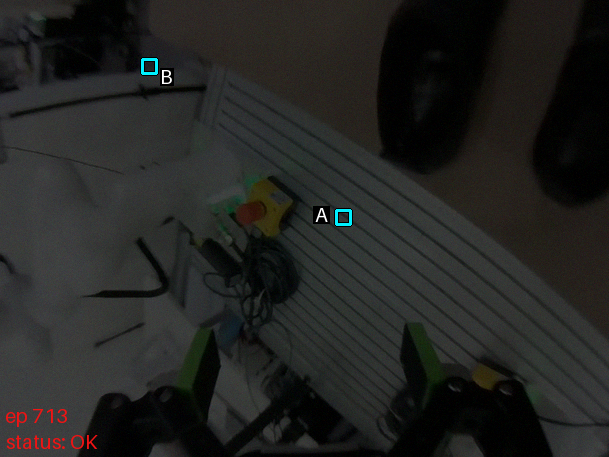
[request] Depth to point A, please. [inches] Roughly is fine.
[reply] 23 in
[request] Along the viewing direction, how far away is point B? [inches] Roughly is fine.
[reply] 81 in
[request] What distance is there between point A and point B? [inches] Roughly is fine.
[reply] 86 in
